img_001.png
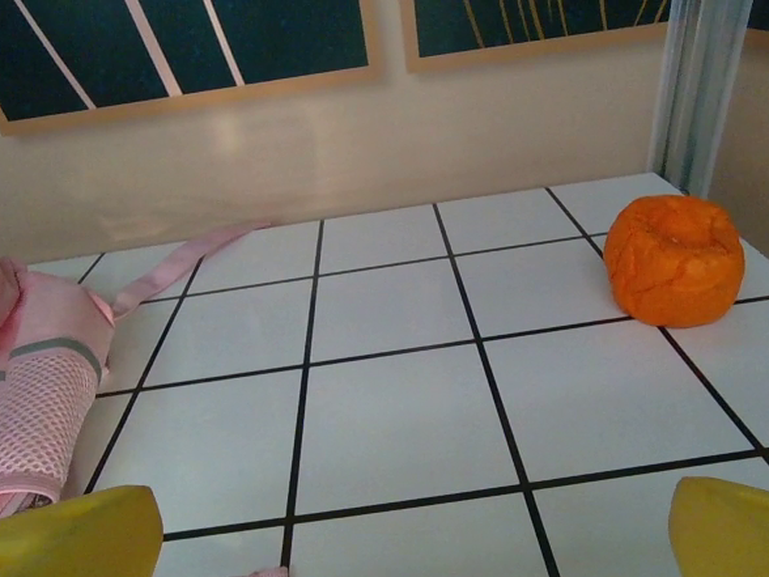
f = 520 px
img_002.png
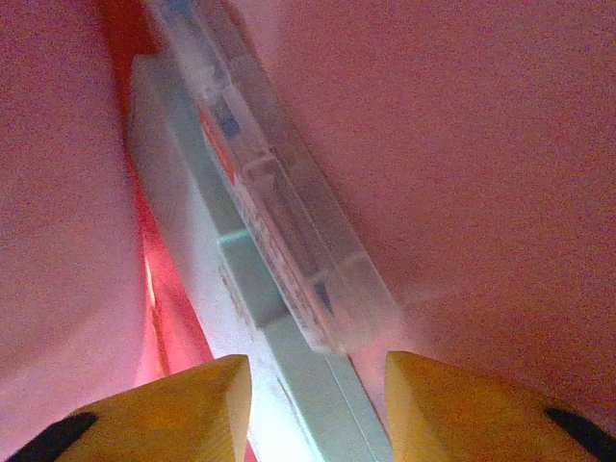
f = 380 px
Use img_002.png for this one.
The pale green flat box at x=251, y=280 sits 4.4 centimeters from the gripper's fingertips.
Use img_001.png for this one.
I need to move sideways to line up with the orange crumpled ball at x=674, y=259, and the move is 13.6 centimeters right.
